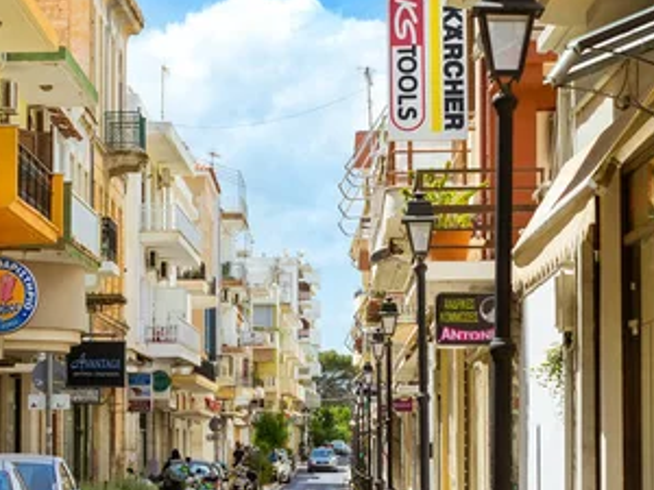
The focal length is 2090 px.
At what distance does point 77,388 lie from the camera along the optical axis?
43368 mm

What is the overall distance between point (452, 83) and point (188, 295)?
1850 inches

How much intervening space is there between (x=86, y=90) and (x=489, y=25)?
3102 cm

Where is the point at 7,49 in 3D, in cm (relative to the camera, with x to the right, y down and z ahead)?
(-555, -341, 3616)

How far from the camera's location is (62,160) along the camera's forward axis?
46.8 metres

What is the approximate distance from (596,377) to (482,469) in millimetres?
13261

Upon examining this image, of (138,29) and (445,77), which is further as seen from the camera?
(138,29)

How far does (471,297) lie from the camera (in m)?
27.4

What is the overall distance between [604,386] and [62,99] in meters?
26.6

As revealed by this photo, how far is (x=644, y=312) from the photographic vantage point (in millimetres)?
15646

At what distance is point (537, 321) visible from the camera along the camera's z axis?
2193 centimetres

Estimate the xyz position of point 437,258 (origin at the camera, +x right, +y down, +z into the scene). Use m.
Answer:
(1.71, 0.20, 32.72)

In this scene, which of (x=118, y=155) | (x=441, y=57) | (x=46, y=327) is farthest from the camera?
(x=118, y=155)

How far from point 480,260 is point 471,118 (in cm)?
376

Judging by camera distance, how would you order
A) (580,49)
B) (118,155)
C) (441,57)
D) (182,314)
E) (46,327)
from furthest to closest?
1. (182,314)
2. (118,155)
3. (46,327)
4. (441,57)
5. (580,49)

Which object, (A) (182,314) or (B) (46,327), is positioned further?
(A) (182,314)

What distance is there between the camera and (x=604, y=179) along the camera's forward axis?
1468 cm

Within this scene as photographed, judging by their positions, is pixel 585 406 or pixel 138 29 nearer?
pixel 585 406

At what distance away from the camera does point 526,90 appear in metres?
27.0

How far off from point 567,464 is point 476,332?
8702mm

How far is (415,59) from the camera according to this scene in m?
30.5

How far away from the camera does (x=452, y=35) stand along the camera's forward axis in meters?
30.8

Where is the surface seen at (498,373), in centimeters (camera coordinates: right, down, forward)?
(89, 67, 1088)
